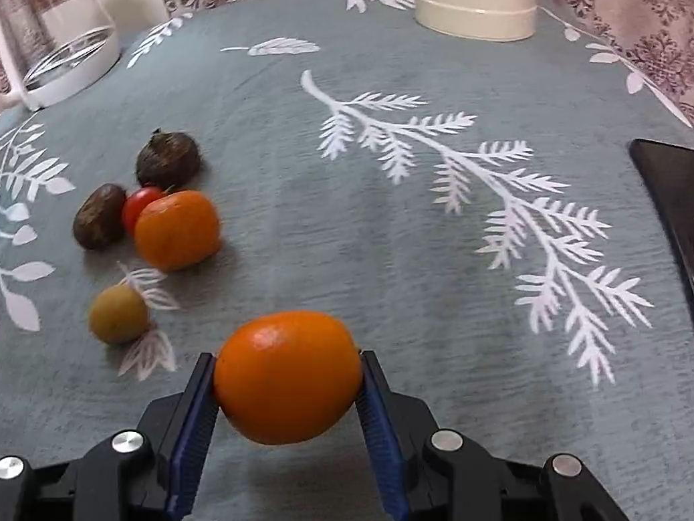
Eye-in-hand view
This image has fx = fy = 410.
### Held up as a printed transparency and seen from its reverse side, which side of the small tan fruit at pixel (118, 313) would the orange at pixel (289, 370) be on, left or right?
left

### Which piece, right or left, would the orange at pixel (289, 370) land in if the picture were sliced top to bottom at a point between the small tan fruit at pixel (118, 313) and the orange at pixel (289, 370)?
right

